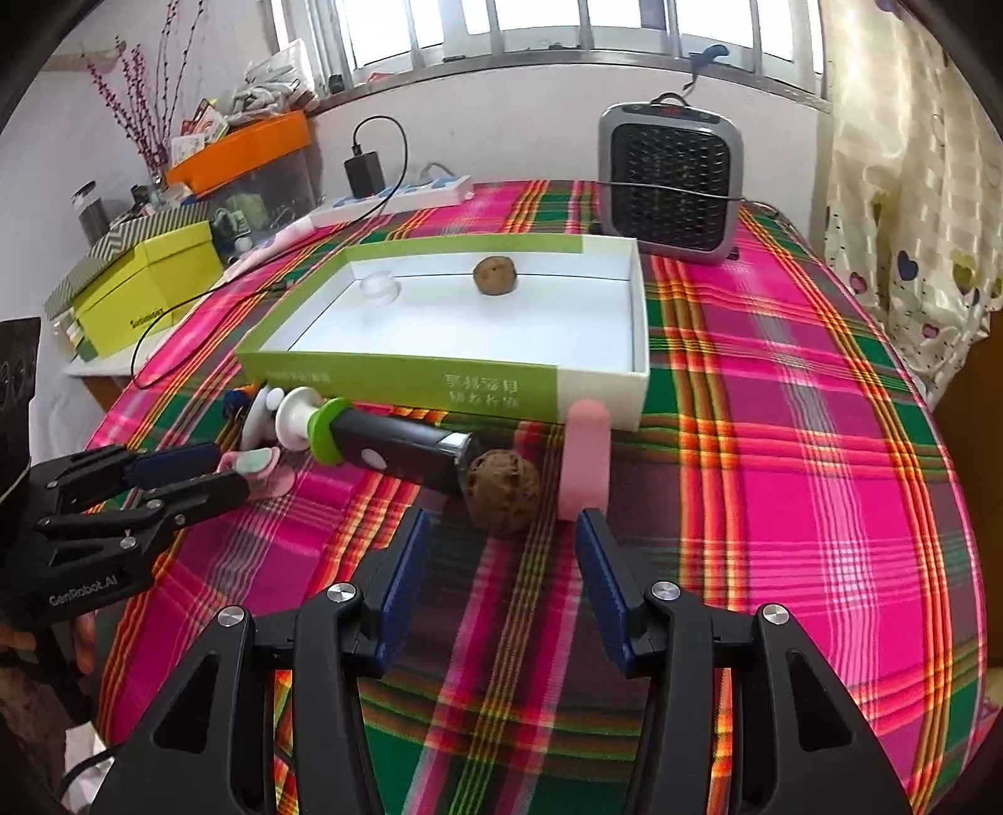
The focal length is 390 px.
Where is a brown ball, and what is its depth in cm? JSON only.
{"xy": [503, 482], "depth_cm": 13.4}
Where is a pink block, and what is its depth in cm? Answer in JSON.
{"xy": [587, 428], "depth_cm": 14.8}
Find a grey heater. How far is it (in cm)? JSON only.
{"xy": [652, 148], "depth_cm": 21.6}
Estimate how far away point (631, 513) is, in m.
0.145
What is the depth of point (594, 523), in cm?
10.4
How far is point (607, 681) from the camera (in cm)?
10.3
